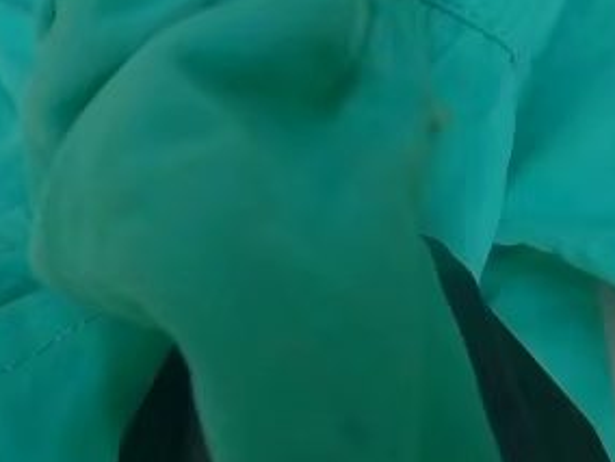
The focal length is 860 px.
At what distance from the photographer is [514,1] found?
0.11 meters

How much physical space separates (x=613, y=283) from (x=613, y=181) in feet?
0.05

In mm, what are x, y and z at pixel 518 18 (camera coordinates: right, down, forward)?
(27, -28, 110)

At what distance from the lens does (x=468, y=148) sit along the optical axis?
0.10 meters

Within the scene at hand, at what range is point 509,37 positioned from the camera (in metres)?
0.11

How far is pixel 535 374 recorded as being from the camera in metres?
0.07

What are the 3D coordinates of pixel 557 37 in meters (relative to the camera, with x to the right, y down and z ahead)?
(0.036, -0.028, 0.122)

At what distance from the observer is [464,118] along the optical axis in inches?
4.08

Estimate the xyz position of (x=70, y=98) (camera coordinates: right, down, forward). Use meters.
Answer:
(-0.021, -0.012, 0.072)

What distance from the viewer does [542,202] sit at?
0.377ft

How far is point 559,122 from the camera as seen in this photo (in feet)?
0.39

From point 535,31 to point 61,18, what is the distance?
6.9 cm

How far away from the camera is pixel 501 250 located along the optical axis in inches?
4.61

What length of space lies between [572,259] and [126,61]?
67 millimetres

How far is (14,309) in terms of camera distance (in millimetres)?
90
